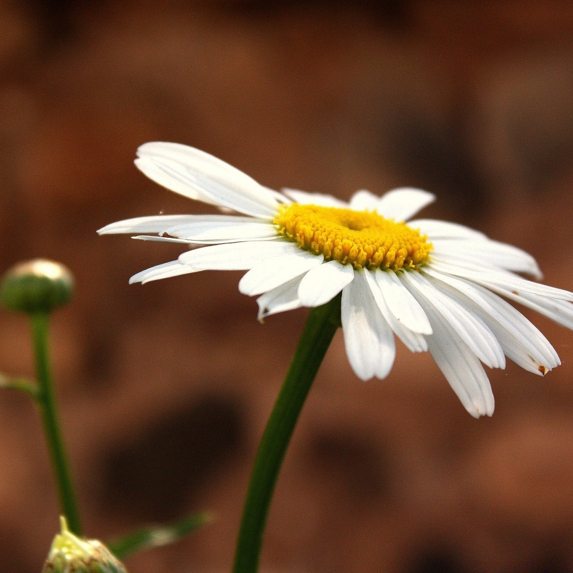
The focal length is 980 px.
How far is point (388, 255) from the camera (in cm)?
12.2
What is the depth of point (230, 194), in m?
0.132
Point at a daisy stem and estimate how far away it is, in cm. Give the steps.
Pixel: (52, 421)
Edges: (34, 313), (74, 533)
Apparent size = √((74 - 34)² + (533 - 313)²) = 224 px
Physical size ≈ 3.3 cm
Distance from the camera = focal length · physical size / apparent size = 980 · 3.3 / 224 = 14.4 cm
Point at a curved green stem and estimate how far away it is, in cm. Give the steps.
Pixel: (281, 431)
Edges: (235, 571), (334, 299)
Apparent size = √((334 - 235)² + (571 - 299)²) = 289 px
Physical size ≈ 3.5 cm
Distance from the camera = focal length · physical size / apparent size = 980 · 3.5 / 289 = 11.9 cm
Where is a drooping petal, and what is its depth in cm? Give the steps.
Pixel: (169, 222)
Edges: (97, 231), (255, 218)
Apparent size = √((255 - 97)² + (231 - 218)²) = 159 px
Physical size ≈ 2.0 cm
Distance from the camera = focal length · physical size / apparent size = 980 · 2.0 / 159 = 12.3 cm
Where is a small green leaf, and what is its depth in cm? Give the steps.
Pixel: (157, 535)
Edges: (110, 550), (211, 518)
Apparent size = √((211 - 110)² + (550 - 518)²) = 106 px
Physical size ≈ 1.6 cm
Distance from the camera = focal length · physical size / apparent size = 980 · 1.6 / 106 = 14.8 cm
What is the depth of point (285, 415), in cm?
11.6
